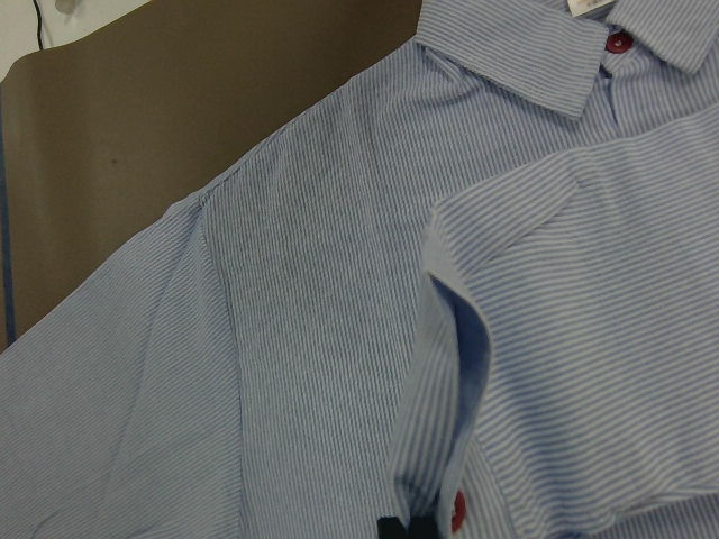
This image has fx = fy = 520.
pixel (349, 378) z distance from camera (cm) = 29
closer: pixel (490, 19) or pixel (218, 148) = pixel (490, 19)
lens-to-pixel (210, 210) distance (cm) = 35
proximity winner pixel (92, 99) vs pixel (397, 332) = pixel (397, 332)
